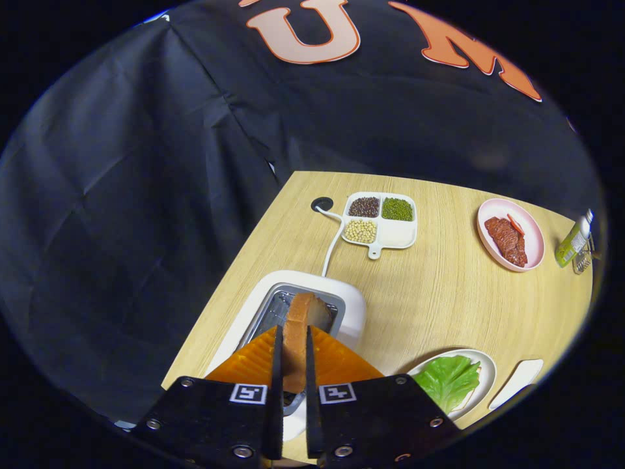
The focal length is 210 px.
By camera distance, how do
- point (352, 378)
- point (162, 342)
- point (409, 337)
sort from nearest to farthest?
point (352, 378) < point (409, 337) < point (162, 342)

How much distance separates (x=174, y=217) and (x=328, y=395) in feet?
2.576

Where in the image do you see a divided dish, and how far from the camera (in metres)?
(403, 234), 0.402 metres

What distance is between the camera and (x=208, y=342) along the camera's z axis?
0.360m

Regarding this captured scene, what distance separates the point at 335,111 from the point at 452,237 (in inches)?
21.34

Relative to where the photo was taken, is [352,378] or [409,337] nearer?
[352,378]

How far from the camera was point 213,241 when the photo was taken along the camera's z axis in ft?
2.668

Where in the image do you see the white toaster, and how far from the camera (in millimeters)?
(351, 306), 181 millimeters

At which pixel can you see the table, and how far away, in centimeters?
(445, 299), 30.5 centimeters

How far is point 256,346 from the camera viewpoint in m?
0.106

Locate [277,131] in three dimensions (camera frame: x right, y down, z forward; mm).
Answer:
(-133, -479, 760)

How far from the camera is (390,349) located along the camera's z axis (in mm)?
278

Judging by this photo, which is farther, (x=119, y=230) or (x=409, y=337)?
(x=119, y=230)

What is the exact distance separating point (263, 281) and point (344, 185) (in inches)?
17.18

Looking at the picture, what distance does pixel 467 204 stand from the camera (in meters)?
0.428

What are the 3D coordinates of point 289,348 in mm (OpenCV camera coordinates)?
(-13, 78, 111)

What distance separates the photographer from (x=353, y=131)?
0.616 m

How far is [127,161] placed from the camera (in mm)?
445

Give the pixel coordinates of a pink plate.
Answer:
(533, 231)

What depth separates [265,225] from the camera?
550mm

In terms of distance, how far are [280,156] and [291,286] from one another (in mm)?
784
